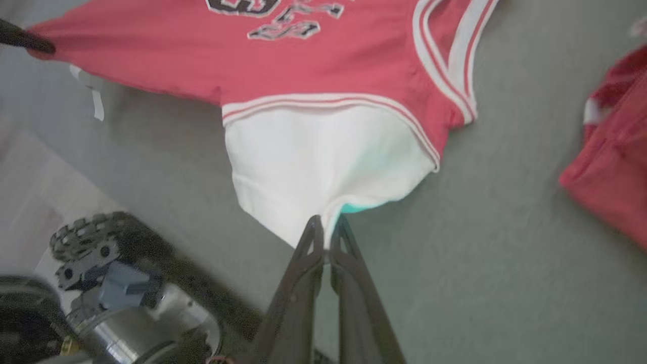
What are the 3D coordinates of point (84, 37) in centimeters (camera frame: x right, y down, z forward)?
(-24.4, -16.8, 23.8)

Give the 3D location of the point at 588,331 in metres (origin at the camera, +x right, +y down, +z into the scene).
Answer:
(0.203, 0.099, 0.179)

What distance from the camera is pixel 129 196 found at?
0.289m

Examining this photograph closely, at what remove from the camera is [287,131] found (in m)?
0.157

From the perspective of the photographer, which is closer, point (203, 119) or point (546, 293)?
point (546, 293)

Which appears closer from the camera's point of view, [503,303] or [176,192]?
[503,303]

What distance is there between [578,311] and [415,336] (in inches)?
4.92

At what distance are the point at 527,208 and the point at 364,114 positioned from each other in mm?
160

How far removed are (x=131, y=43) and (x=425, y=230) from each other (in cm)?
33.4

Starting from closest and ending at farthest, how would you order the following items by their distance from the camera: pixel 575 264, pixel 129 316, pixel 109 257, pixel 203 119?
pixel 575 264
pixel 203 119
pixel 129 316
pixel 109 257

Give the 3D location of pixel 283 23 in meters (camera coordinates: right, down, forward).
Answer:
(-0.039, -0.174, 0.239)

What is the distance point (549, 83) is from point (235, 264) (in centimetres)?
33.3

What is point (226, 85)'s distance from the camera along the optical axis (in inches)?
8.06

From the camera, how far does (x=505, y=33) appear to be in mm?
221

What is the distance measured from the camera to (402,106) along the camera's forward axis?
0.173m

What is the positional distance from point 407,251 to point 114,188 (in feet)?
1.118

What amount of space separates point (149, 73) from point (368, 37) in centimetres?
20.2

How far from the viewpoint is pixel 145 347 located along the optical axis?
0.352 metres

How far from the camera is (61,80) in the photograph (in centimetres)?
32.6

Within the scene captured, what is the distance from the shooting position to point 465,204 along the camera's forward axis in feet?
0.677

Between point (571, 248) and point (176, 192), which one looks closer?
point (571, 248)

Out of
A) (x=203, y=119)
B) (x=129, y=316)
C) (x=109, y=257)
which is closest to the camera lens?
(x=203, y=119)

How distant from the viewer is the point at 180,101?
269mm
